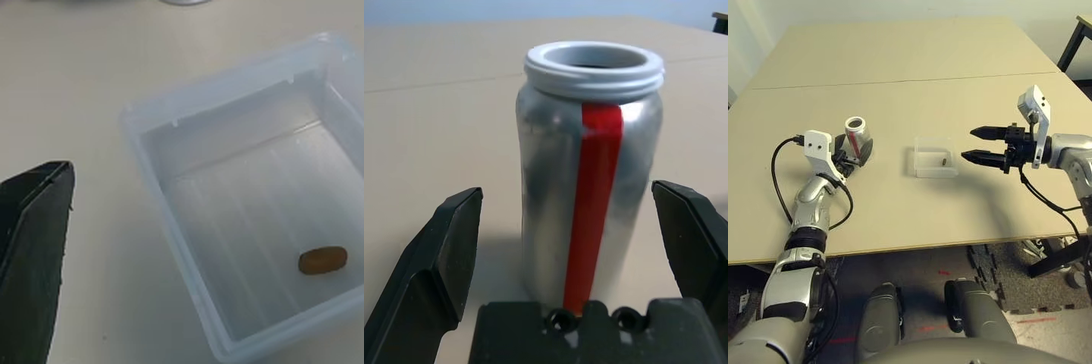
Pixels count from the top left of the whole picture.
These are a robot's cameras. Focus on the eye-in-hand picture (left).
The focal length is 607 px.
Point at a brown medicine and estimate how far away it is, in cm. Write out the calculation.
Pixel: (321, 259)
Endpoints: (299, 264), (348, 257)
Apparent size = √((348 - 299)² + (264 - 257)²) = 49 px
Real size ≈ 2.0 cm
Distance from the camera = focal length × real size / apparent size = 607 × 2.0 / 49 = 24.8 cm
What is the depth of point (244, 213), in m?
0.27
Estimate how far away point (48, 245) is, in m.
0.12
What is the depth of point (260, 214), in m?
0.27
